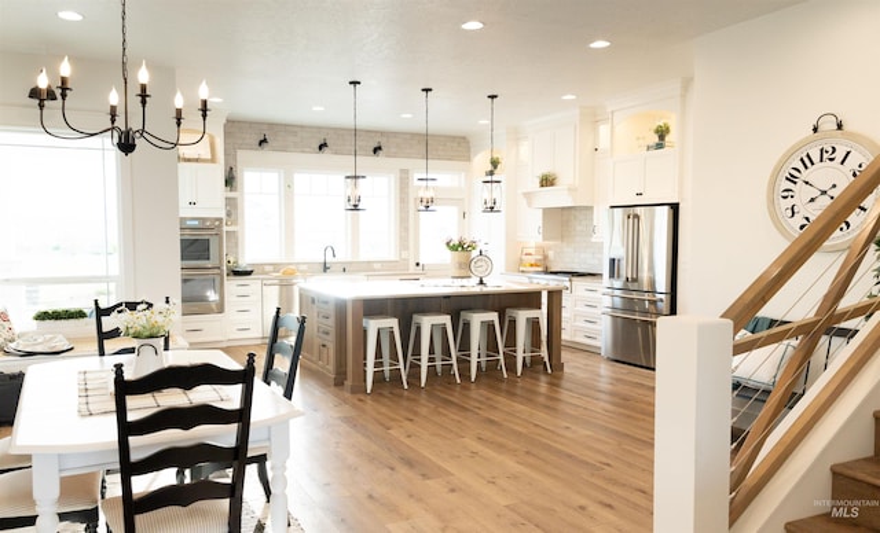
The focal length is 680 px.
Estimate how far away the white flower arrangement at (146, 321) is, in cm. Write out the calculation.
Endpoints: (117, 325), (176, 317)
True size ~ 25.5 cm
Size in the image = sqrt((176 - 117)**2 + (325 - 317)**2) = 60 px
Distance from the camera = focal length * true size / size in the image = 680 * 25.5 / 60 = 289.0 cm
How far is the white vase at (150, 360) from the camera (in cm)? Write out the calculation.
Endpoints: (139, 338), (139, 377)
True size ~ 16.6 cm
Size in the image = 377 - 338 = 39 px
Distance from the camera = focal length * true size / size in the image = 680 * 16.6 / 39 = 289.4 cm
